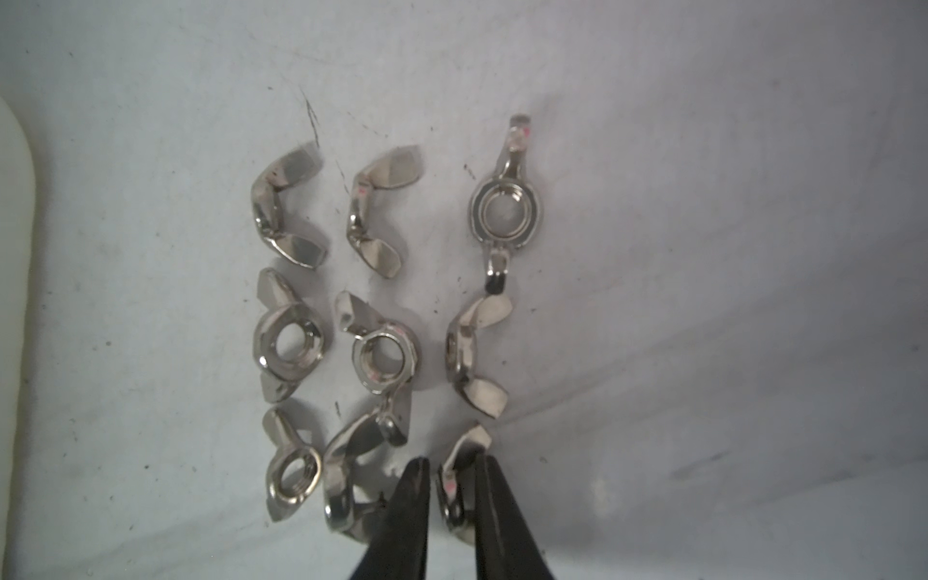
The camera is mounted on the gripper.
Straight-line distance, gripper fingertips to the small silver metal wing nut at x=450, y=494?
Roughly 0.5 centimetres.
